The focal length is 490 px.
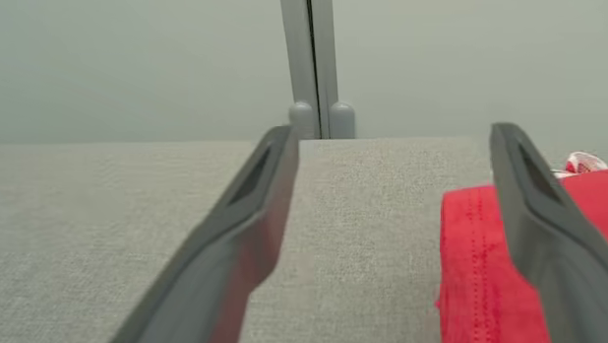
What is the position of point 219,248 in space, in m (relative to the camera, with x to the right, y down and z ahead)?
(-0.013, 0.012, 0.085)

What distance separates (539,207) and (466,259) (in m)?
0.13

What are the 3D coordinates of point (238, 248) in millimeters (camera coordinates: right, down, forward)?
(-10, 13, 86)

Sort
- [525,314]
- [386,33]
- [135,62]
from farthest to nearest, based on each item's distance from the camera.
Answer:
1. [135,62]
2. [386,33]
3. [525,314]

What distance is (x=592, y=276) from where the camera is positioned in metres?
0.07

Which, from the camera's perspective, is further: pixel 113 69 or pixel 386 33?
pixel 113 69

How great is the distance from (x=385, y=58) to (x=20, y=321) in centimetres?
56.1

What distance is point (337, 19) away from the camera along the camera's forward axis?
27.47 inches

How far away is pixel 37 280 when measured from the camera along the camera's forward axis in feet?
1.06

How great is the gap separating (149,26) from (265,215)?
737 millimetres

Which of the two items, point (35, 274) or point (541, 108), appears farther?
point (541, 108)

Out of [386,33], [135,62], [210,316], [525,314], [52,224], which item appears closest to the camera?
[210,316]

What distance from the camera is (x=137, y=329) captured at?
73 millimetres

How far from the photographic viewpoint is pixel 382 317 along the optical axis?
269mm

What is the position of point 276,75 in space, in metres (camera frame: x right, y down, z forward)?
(-0.042, -0.151, 0.769)

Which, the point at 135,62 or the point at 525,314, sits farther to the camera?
the point at 135,62

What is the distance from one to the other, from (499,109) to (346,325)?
22.28 inches

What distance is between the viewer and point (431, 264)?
295mm

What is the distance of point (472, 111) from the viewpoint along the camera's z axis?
29.21 inches

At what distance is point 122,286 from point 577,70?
663mm

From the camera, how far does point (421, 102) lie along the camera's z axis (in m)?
0.75

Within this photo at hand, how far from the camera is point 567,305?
0.220 feet
